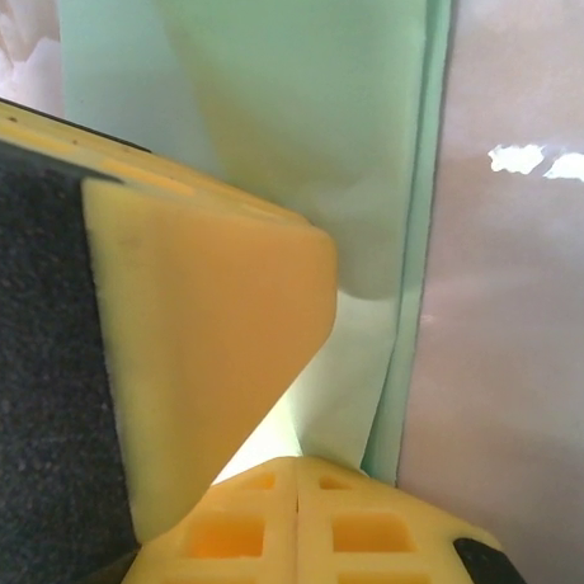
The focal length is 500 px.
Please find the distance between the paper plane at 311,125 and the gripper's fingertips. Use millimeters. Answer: Approximately 64 millimeters.
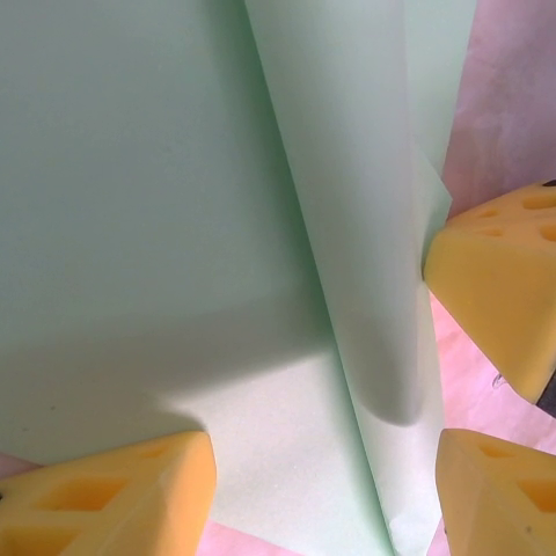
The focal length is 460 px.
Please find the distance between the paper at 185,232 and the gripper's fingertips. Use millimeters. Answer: Approximately 51 millimeters.
